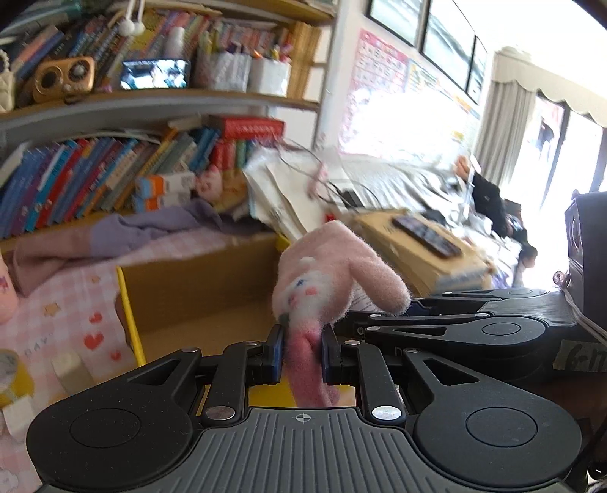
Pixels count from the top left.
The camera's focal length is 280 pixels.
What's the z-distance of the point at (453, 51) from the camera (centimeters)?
Depth: 154.8 centimeters.

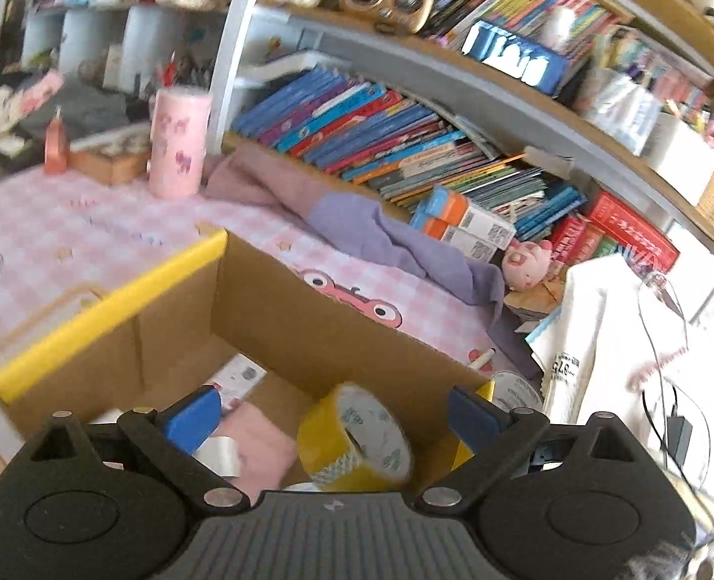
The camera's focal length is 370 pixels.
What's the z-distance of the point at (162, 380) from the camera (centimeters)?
Depth: 28.4 centimeters.

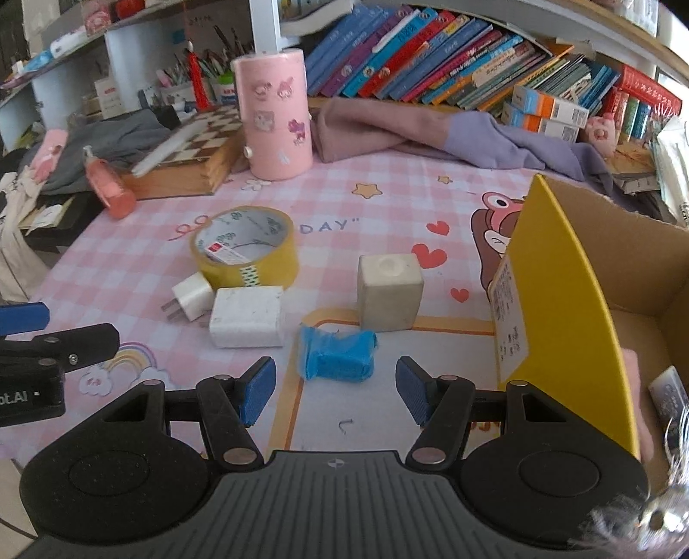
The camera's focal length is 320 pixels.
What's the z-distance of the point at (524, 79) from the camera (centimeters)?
Depth: 40.0 centimeters.

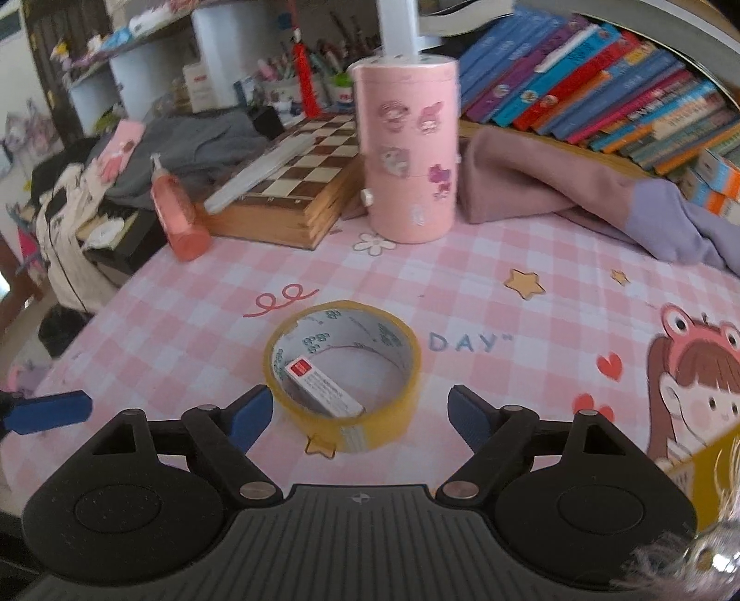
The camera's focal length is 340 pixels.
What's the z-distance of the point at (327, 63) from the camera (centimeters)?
Depth: 53.3 centimeters.

